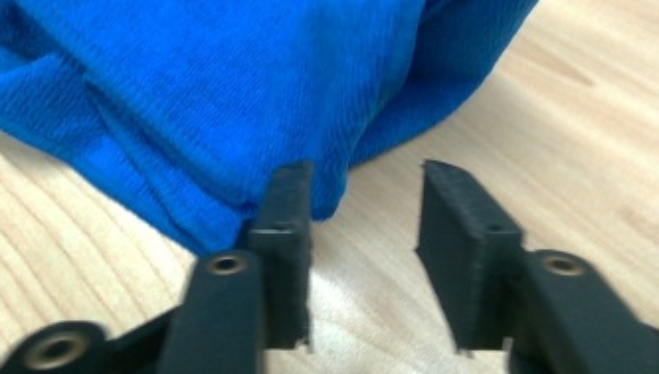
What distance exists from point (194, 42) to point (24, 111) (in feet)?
0.204

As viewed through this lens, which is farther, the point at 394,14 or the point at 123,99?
the point at 123,99

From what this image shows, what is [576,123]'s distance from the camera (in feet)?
0.588

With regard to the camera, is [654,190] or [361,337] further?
[654,190]

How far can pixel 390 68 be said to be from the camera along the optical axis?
0.356 ft

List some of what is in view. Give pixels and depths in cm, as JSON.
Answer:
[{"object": "cloth", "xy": [208, 58], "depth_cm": 15.3}]

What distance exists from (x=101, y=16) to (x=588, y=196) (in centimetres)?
19.2

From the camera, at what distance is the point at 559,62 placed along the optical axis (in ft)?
0.642

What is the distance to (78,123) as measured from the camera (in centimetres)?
15.3

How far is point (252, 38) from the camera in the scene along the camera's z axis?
0.157 meters

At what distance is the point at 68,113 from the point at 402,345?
0.138 meters

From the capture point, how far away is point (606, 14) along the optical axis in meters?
0.213

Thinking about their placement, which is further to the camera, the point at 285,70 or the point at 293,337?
the point at 285,70

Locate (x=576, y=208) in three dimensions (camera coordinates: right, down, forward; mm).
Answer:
(92, 8, 160)

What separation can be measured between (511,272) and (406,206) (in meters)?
0.084

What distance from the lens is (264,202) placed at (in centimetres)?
8.4

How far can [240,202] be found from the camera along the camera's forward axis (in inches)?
5.23

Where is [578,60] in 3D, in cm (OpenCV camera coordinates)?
(11.6, -5.9, 19.7)
